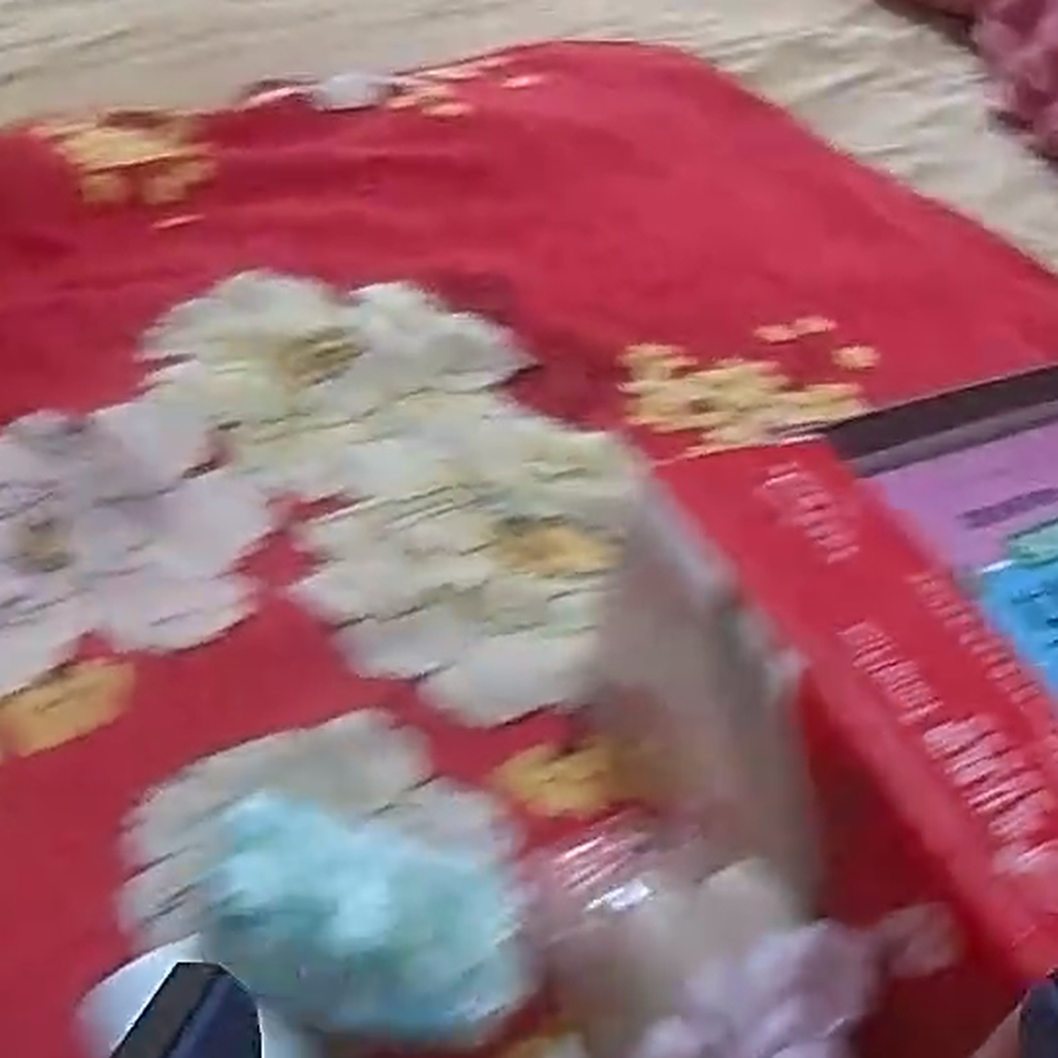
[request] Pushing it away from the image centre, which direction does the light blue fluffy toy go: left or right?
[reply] left
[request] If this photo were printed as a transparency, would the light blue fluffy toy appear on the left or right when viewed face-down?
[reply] right
